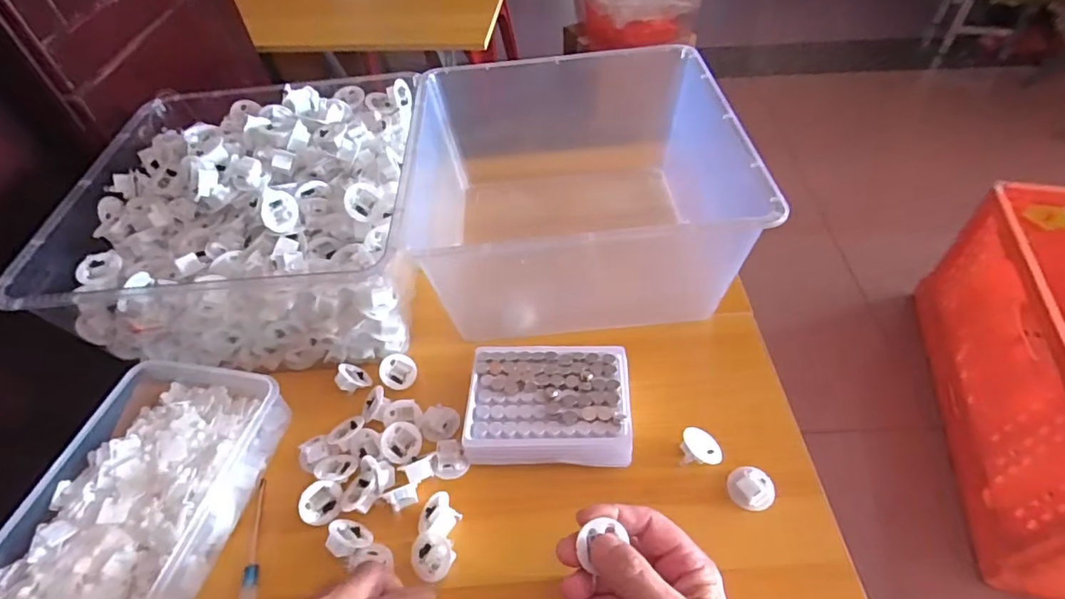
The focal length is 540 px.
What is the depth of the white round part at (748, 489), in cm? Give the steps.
Opposite edges: (726, 488), (775, 488)
True size: about 3.7 cm
Apparent size = 775 - 726 = 49 px
Depth = focal length * true size / apparent size = 540 * 3.7 / 49 = 40.8 cm
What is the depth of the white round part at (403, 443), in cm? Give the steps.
Opposite edges: (401, 421), (401, 465)
True size: about 3.7 cm
Apparent size = 465 - 421 = 44 px
Depth = focal length * true size / apparent size = 540 * 3.7 / 44 = 45.4 cm
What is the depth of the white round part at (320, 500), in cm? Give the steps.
Opposite edges: (320, 480), (320, 526)
True size: about 3.6 cm
Apparent size = 526 - 480 = 46 px
Depth = focal length * true size / apparent size = 540 * 3.6 / 46 = 42.3 cm
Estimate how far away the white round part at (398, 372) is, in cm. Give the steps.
Opposite edges: (378, 372), (418, 372)
True size: about 3.7 cm
Apparent size = 418 - 378 = 40 px
Depth = focal length * true size / apparent size = 540 * 3.7 / 40 = 50.0 cm
